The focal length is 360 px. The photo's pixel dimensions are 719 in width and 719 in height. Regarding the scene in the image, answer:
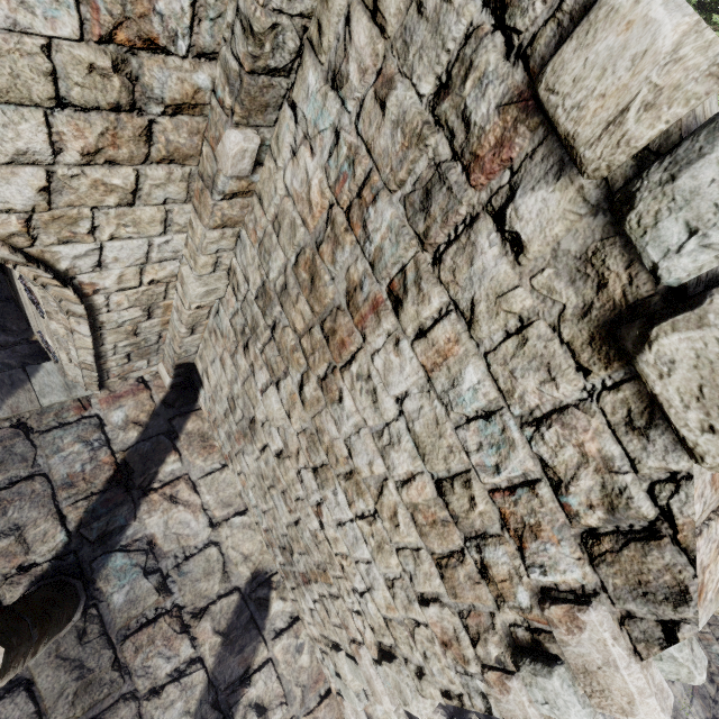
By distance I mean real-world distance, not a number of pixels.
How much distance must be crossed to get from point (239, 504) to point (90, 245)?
15.3 feet

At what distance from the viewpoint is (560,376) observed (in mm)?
1626

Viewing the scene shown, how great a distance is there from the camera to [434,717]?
604cm

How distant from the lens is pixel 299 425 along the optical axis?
3.76 metres

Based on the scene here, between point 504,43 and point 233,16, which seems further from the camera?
point 233,16

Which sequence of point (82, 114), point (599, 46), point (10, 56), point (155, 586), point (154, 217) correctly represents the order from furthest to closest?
point (155, 586) → point (154, 217) → point (82, 114) → point (10, 56) → point (599, 46)

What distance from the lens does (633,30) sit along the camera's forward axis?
1.09 m

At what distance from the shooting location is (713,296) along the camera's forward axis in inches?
43.6

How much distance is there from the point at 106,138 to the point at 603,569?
157 inches

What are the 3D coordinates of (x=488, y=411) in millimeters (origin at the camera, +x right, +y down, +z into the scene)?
(712, 289, 1991)

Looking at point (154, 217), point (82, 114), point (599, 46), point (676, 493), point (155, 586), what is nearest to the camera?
point (599, 46)

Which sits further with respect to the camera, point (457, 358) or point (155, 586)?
point (155, 586)

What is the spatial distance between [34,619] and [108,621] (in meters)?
2.51

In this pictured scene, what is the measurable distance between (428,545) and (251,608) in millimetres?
4622

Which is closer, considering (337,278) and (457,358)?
(457,358)

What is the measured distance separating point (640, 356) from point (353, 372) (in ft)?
6.20

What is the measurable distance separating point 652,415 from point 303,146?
2606 millimetres

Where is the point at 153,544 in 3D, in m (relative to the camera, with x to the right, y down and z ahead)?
(-3.16, 2.83, 5.50)

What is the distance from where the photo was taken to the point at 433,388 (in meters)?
2.26

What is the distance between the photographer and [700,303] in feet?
3.71

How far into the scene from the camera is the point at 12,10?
70.7 inches

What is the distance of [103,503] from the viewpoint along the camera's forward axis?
17.7 ft

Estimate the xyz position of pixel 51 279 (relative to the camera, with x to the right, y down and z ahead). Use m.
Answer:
(-2.85, -0.74, 3.32)
